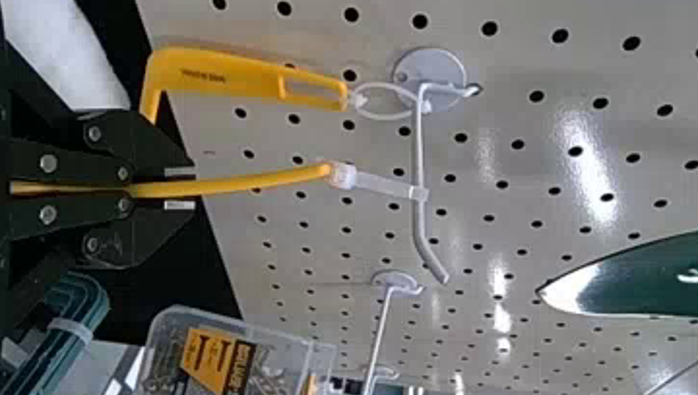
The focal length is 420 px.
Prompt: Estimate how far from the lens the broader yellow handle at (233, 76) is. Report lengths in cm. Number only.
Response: 19.2

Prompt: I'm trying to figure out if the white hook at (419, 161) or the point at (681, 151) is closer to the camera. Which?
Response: white hook at (419, 161)

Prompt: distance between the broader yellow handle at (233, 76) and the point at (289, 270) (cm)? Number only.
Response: 17.9

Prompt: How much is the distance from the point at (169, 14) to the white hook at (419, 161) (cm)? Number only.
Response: 13.1

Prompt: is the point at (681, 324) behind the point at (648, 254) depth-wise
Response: Yes.

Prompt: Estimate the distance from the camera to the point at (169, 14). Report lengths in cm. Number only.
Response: 18.9

